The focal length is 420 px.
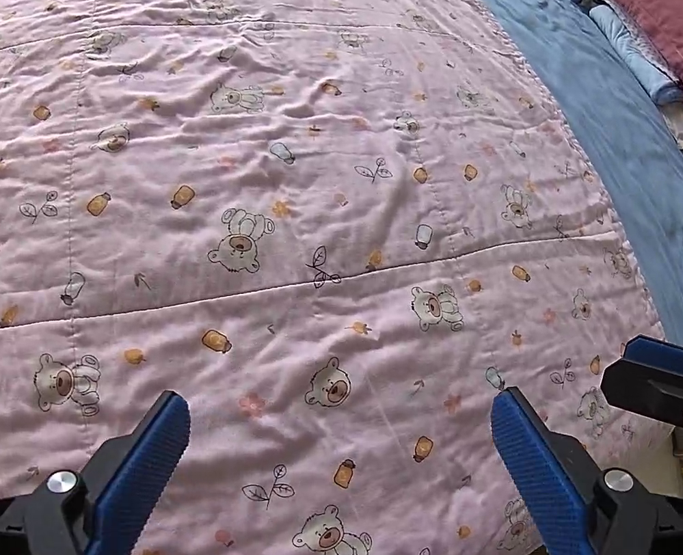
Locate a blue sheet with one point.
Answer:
(647, 154)

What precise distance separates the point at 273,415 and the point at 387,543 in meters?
0.14

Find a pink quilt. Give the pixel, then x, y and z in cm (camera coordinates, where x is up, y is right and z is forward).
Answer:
(216,209), at (5.8, -10.7, 34.5)

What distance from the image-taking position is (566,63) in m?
0.74

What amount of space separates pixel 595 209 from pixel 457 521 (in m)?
0.46

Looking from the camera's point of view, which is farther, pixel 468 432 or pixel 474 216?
pixel 474 216

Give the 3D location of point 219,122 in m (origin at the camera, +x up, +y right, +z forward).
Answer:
(0.153, -0.119, 0.382)

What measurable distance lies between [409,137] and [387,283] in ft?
0.61

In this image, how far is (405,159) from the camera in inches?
17.19

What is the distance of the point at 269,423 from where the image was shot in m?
0.29

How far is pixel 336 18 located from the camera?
1.691ft

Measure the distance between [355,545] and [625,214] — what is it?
2.085ft

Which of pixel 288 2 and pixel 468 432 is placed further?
pixel 288 2

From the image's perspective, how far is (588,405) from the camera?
0.40m

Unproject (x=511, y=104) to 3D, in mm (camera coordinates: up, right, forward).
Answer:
(257, 252, 549)

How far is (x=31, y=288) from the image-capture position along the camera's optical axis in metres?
0.27

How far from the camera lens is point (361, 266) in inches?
14.65

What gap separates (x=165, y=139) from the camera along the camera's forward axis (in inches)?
13.96

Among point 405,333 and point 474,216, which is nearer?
point 405,333
